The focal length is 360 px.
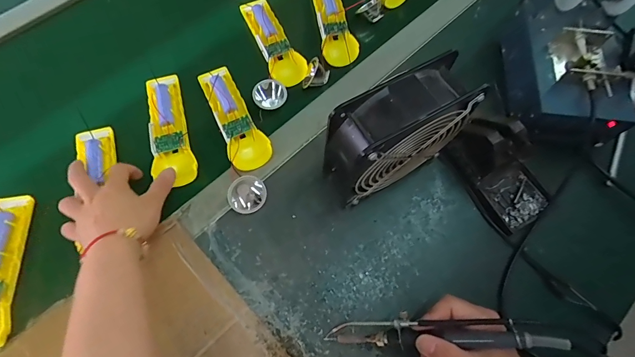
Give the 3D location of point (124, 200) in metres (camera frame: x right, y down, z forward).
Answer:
(-0.196, 0.023, 0.360)

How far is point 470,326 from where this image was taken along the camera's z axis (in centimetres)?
30.4

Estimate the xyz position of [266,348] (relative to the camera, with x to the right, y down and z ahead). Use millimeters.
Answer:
(-52, 172, 357)

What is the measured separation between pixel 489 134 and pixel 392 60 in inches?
6.26

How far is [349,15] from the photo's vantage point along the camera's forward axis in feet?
1.672

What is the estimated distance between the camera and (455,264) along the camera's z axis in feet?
1.335

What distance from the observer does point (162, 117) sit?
435 millimetres

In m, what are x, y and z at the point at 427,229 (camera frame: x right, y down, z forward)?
(0.128, 0.059, 0.414)

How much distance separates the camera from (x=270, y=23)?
1.592 feet

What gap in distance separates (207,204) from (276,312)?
14.8 cm

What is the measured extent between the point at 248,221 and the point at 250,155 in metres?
0.078

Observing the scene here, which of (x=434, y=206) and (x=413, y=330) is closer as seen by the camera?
(x=413, y=330)

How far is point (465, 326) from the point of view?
30.5 cm

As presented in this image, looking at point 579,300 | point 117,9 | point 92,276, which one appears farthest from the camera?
point 117,9

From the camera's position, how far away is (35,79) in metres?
0.522

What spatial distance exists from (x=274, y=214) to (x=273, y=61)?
0.210m

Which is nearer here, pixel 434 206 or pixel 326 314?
pixel 326 314

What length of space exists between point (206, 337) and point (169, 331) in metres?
0.038

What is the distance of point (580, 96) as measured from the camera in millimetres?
356

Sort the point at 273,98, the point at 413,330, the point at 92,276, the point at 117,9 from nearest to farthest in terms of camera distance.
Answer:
the point at 92,276 < the point at 413,330 < the point at 273,98 < the point at 117,9

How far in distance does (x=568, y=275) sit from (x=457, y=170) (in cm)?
25.9

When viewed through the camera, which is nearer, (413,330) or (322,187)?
(413,330)

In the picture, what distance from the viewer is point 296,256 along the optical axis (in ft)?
1.311
